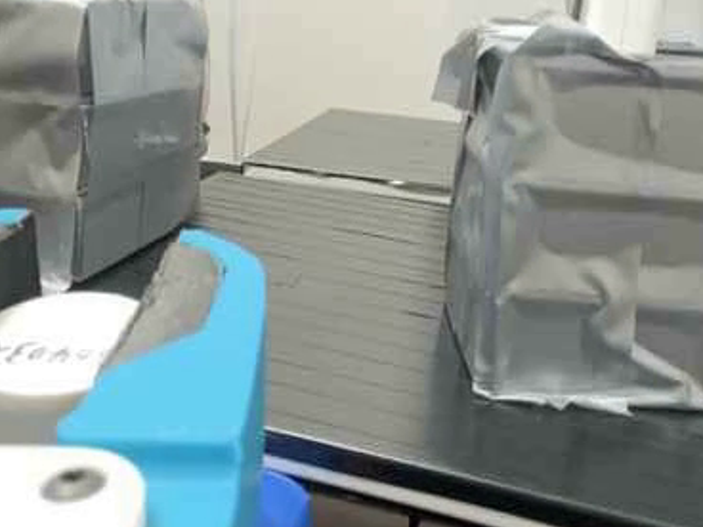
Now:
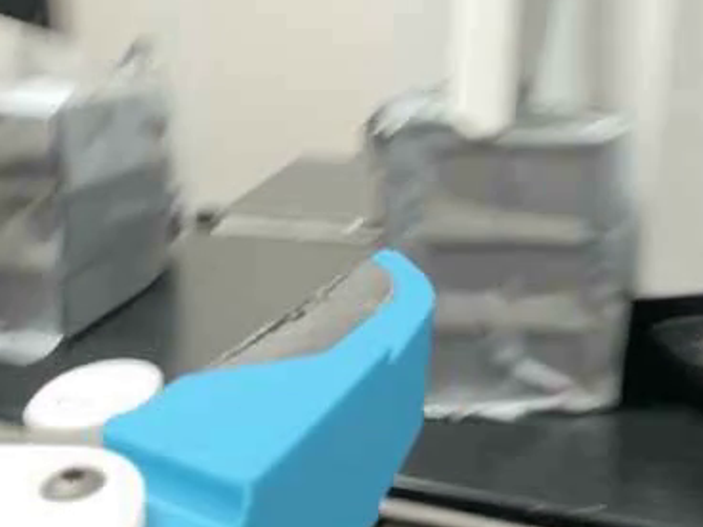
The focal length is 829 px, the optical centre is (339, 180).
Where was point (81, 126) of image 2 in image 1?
[112, 30]
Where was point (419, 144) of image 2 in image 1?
[536, 70]
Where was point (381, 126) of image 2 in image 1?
[488, 45]
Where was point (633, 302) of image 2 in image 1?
out of view
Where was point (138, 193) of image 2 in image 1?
[170, 122]
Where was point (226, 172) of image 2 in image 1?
[242, 129]
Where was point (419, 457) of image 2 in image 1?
[511, 453]
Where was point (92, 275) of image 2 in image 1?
[113, 209]
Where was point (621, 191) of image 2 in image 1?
out of view
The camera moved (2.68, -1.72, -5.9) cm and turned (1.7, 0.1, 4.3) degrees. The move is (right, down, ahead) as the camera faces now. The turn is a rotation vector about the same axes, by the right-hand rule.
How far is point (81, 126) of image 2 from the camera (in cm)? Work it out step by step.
Same point in image 1: (112, 30)
Lens distortion: small
With the camera's turn undone = (112, 30) rotated by (-1.7, -0.1, -4.3) degrees = (102, 73)
Shift in y = 73 - 126 = -53 px
Pixels from centre = 73 - 180 = -107 px
Depth = (focal length * move down - pixels from centre * move ahead) / shift = (829 * (-1.72) - (-107) * (-5.9)) / (-53) = (-1425.88 - 631.3) / (-53) = -2057.18 / (-53) = 38.8 cm
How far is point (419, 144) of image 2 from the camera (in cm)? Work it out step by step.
Same point in image 1: (536, 70)
Lens distortion: small
With the camera's turn undone = (536, 70) rotated by (-1.7, -0.1, -4.3) degrees = (526, 81)
Shift in x = 526 - 419 = 107 px
Pixels from centre = 526 - 339 = 187 px
Depth = (focal length * move right - pixels from centre * move ahead) / shift = (829 * 2.68 - 187 * (-5.9)) / 107 = (2221.72 - (-1103.3)) / 107 = 3325.02 / 107 = 31.1 cm
